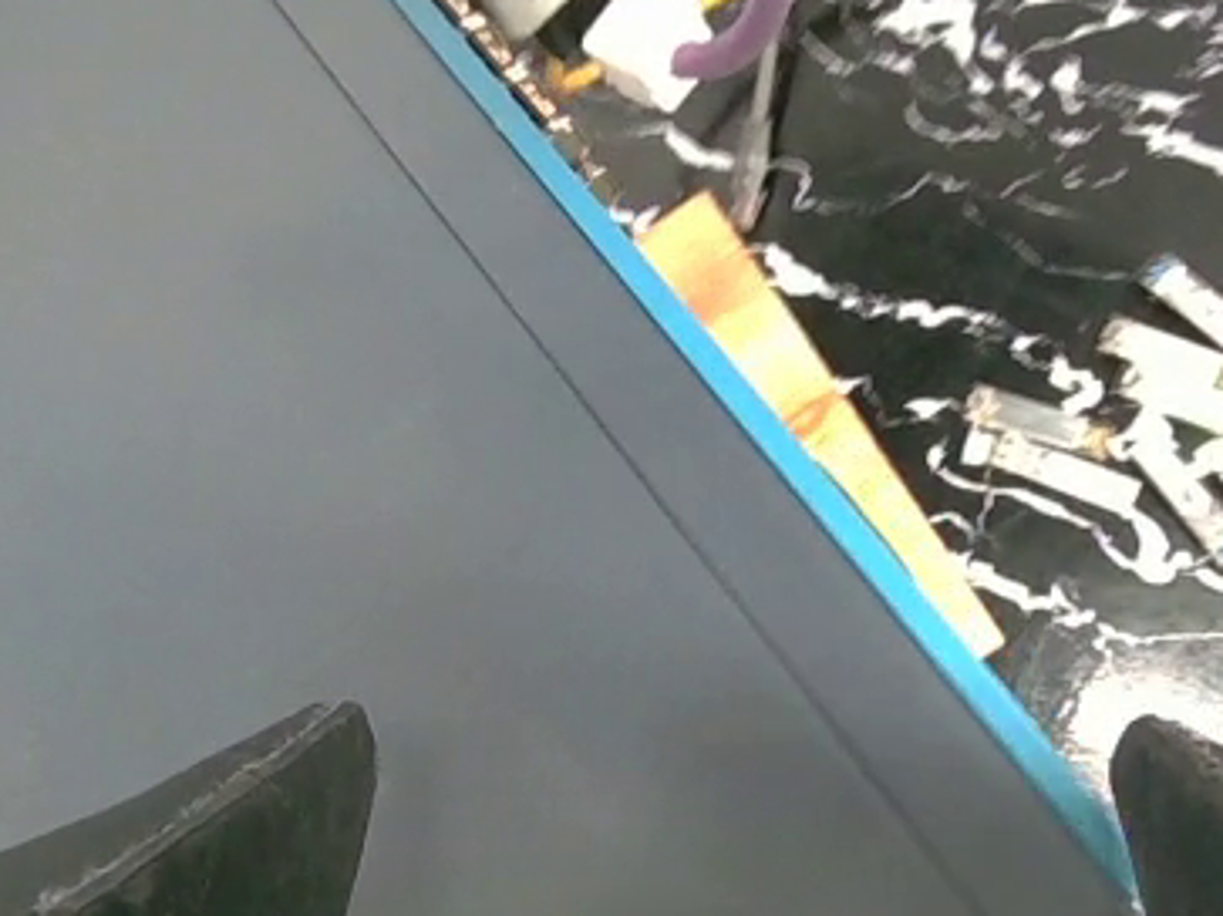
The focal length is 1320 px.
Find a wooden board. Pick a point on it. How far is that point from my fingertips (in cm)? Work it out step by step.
Where the fingertips would meet: at (742, 738), depth ≈ 14.9 cm
Wooden board: at (692, 244), depth ≈ 54.4 cm
Ahead = object depth - fingertip depth = 54.4 - 14.9 = 39.5 cm
Right of the fingertips ≈ -2.6 cm
Down from the fingertips ≈ -15.3 cm
Distance = √(ahead² + right² + down²) = √(39.5² + (-2.6)² + (-15.3)²) = 42.4 cm
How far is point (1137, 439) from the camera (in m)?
0.501
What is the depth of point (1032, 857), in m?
0.162
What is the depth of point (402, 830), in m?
0.186
